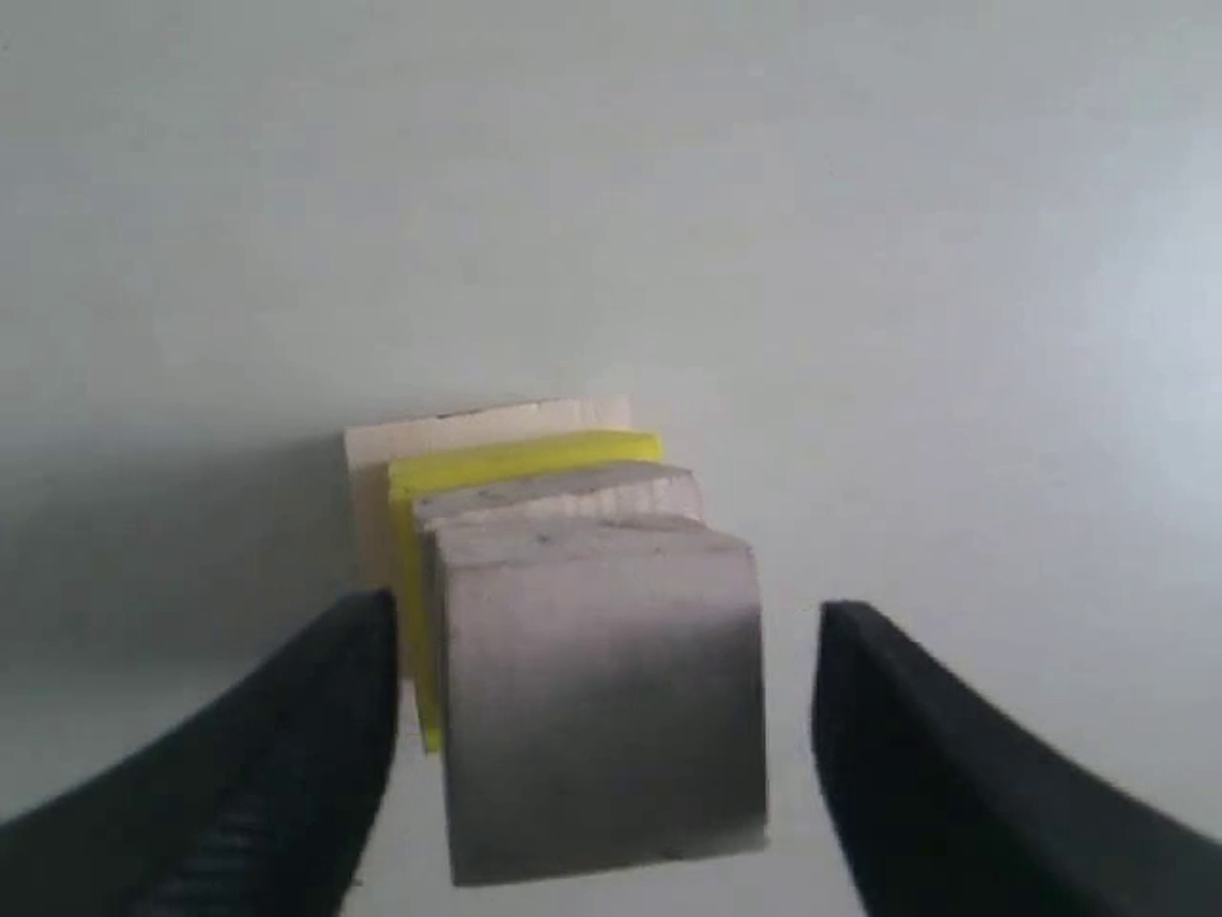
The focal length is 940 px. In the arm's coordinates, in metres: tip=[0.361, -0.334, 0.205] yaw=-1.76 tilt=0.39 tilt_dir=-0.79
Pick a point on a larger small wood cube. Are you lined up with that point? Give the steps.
Larger small wood cube: at (600, 654)
Where the gripper would land: (620, 666)
Gap right in the image ~ -0.004 m
Gap up in the image ~ 0.003 m
Image right, in the arm's axes = (cos(yaw), sin(yaw)) = (cos(-1.76), sin(-1.76)) = (-0.188, -0.982)
Image up, in the arm's axes = (-sin(yaw), cos(yaw)) = (0.982, -0.188)
Move = gap right * image right + gap up * image up = -0.004 * (-0.188, -0.982) + 0.003 * (0.982, -0.188) = (0.004, 0.003) m
Target = tip + move = (0.361, -0.334) + (0.004, 0.003) = (0.365, -0.331) m
Distance to move = sqrt(0.004**2 + 0.003**2) = 0.005 m
Lined up (within 0.02 m)? 0.005 < 0.02, so yes
